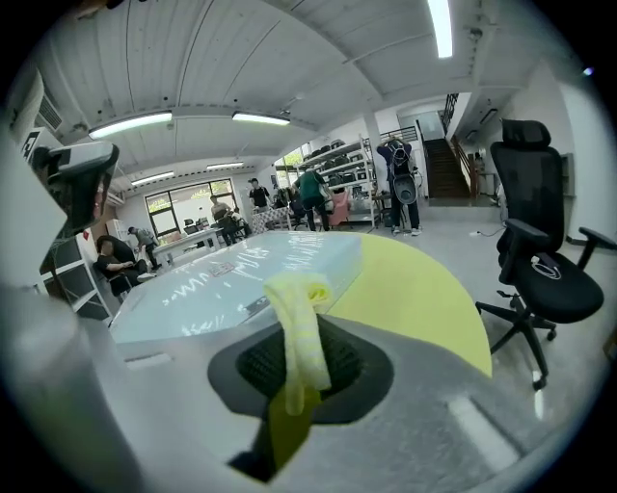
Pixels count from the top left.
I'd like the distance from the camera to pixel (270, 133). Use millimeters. The range from the camera to pixel (270, 133) is 3307 millimeters.
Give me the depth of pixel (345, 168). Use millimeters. The camera is separated from pixel (345, 168) by 3077 millimeters.
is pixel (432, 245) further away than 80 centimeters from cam yes
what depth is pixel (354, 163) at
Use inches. In camera coordinates, pixel (354, 163) has a depth of 110.5 inches.
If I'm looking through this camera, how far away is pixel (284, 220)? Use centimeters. Pixel (284, 220) lies at roughly 432.9 centimeters from the camera.
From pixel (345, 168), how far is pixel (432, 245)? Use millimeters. The estimated distance from pixel (432, 245) to pixel (345, 168) is 2419 millimeters.
